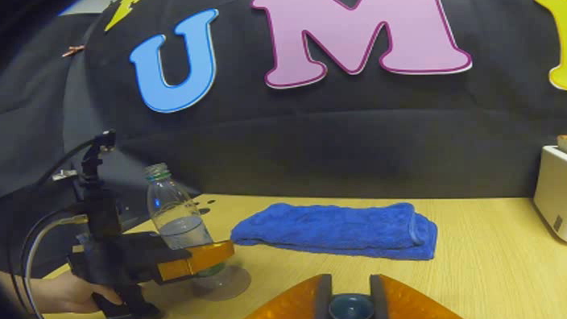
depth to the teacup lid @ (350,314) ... 9.5cm
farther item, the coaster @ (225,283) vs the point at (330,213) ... The point at (330,213)
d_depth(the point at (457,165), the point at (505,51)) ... 13.0cm
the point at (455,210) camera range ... 39.8cm
